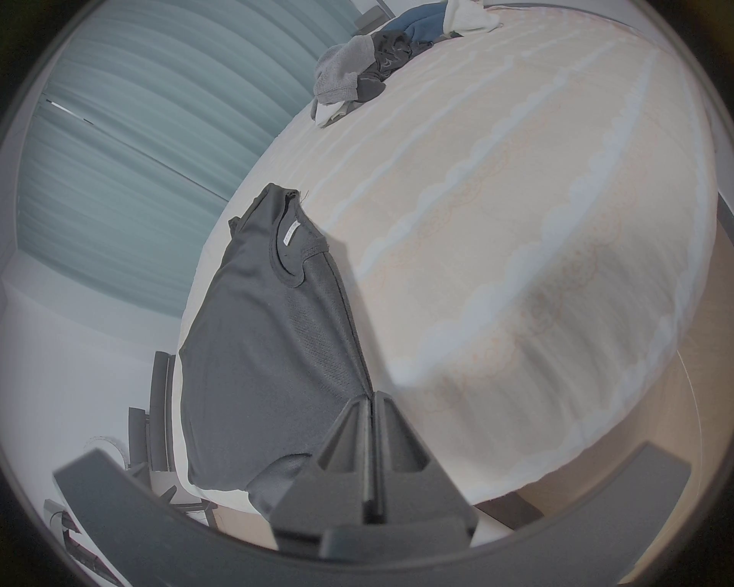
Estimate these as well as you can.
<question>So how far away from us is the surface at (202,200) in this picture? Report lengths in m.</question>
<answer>1.179 m</answer>
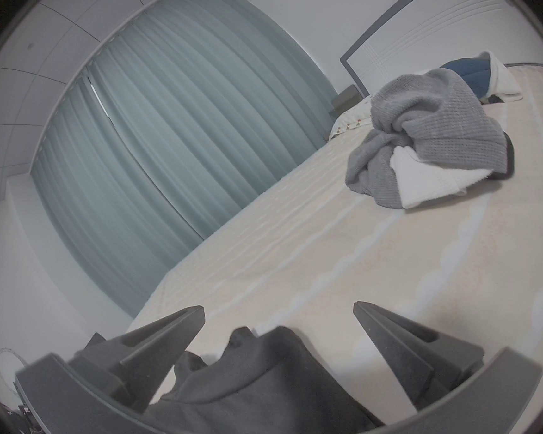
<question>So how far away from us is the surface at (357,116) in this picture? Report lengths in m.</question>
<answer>0.699 m</answer>
